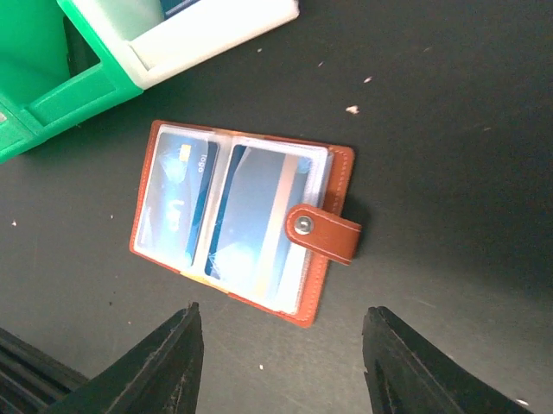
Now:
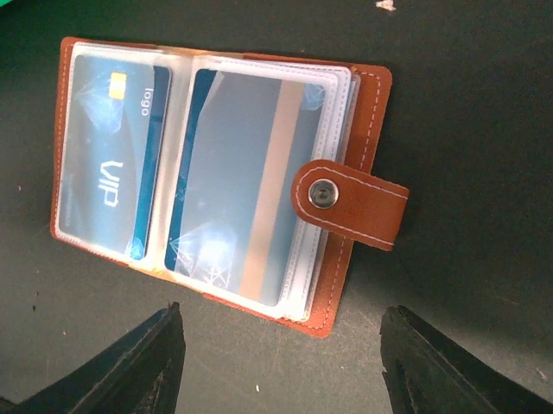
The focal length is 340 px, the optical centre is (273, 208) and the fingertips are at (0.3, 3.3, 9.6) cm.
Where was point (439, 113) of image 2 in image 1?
[383, 178]
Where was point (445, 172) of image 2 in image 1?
[387, 216]
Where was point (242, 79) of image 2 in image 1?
[261, 152]
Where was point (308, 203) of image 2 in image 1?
[294, 231]
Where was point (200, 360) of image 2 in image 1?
[223, 345]
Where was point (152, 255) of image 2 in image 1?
[196, 265]
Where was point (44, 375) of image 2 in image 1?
[110, 356]
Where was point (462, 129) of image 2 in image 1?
[397, 189]
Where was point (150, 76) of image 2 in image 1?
[205, 147]
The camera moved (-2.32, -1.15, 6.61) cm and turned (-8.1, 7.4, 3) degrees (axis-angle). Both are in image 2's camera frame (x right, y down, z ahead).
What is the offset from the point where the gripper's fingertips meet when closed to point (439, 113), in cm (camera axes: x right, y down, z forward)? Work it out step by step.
Match in image 1: (383, 178)
Lens distortion: small
With the camera's turn undone = (383, 178) rotated by (8.1, -7.4, -3) degrees = (335, 126)
Disparity in x = 335 - 439 = -104 px
Pixels from centre = 335 - 273 = 62 px
Depth = (focal length * move right - pixels from centre * move ahead) / disparity = (340 * (-2.32) - 62 * 6.61) / (-104) = (-788.8 - 409.82) / (-104) = -1198.62 / (-104) = 11.5 cm
Right of the camera = (x - centre x) * depth / focal length = (439 - 273) * 11.5 / 340 = 5.6 cm
Down from the camera = (y - centre y) * depth / focal length = (113 - 208) * 11.5 / 340 = -3.2 cm
Offset = (right, down, depth) - fingertips = (5.6, -3.2, 11.5) - (0.3, 3.3, 9.6) = (5.3, -6.5, 1.9) cm
Would closing now pinch that exact spot? no
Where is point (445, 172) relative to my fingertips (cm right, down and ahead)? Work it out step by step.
Match in image 1: (387, 216)
Lens distortion: small
With the camera's turn undone = (387, 216) rotated by (8.1, -7.4, -3) degrees = (340, 164)
Disparity in x = 340 - 445 = -105 px
Pixels from centre = 340 - 273 = 67 px
Depth = (focal length * move right - pixels from centre * move ahead) / disparity = (340 * (-2.32) - 67 * 6.61) / (-105) = (-788.8 - 442.87) / (-105) = -1231.67 / (-105) = 11.7 cm
Right of the camera = (x - centre x) * depth / focal length = (445 - 273) * 11.7 / 340 = 5.9 cm
Down from the camera = (y - centre y) * depth / focal length = (172 - 208) * 11.7 / 340 = -1.2 cm
Offset = (right, down, depth) - fingertips = (5.9, -1.2, 11.7) - (0.3, 3.3, 9.6) = (5.6, -4.5, 2.1) cm
Would closing now pinch that exact spot? no
